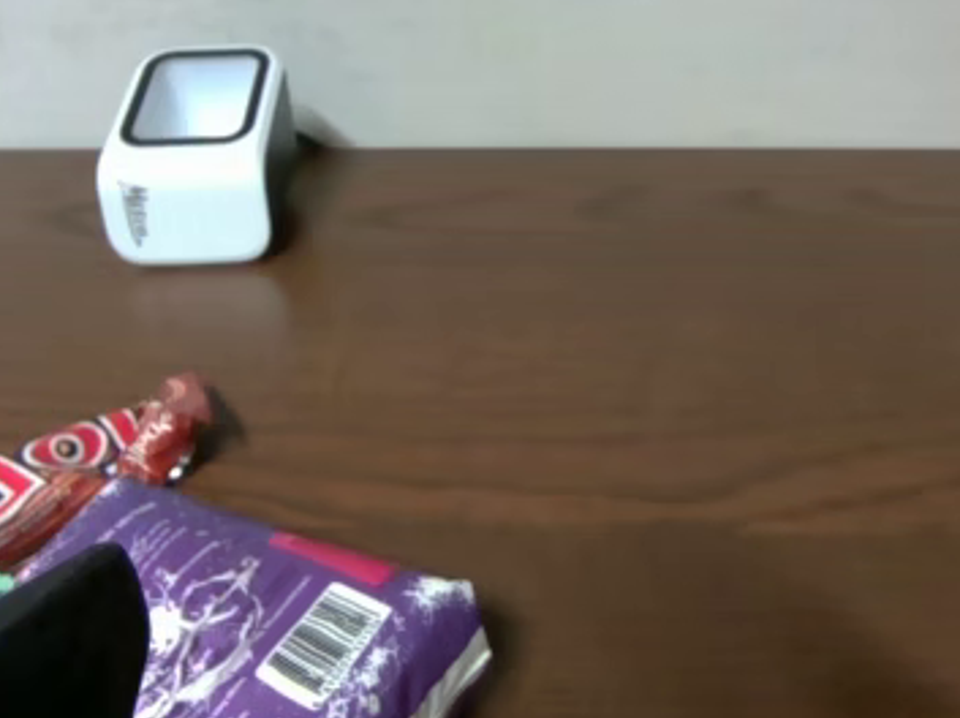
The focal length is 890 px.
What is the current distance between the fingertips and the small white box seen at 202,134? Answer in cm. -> 43.8 cm
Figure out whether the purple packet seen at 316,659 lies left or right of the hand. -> Left
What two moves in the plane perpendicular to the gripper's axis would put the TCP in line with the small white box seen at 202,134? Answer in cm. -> 19.7 cm to the left, 5.1 cm down
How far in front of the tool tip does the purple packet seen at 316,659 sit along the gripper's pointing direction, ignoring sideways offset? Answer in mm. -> 78 mm
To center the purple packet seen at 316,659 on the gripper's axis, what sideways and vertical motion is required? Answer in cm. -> 5.8 cm to the left, 9.3 cm down
